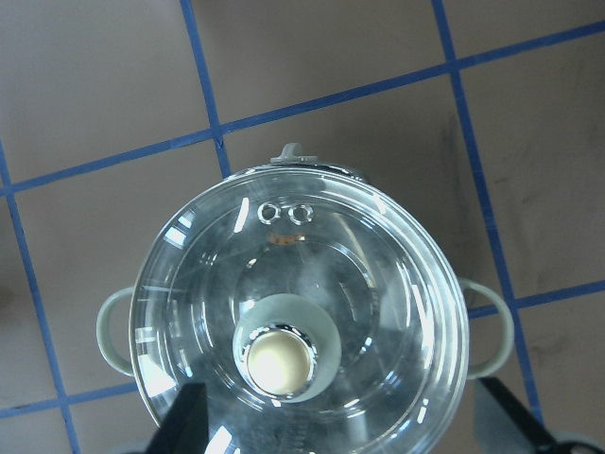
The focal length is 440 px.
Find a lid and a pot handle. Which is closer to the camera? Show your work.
Lid: pixel (324, 377), depth ≈ 27.0 cm
Pot handle: pixel (110, 354), depth ≈ 34.4 cm
Depths: 27.0 < 34.4
Closer to the camera: lid
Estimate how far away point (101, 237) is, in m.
0.47
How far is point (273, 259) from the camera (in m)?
0.35
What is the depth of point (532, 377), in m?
0.43
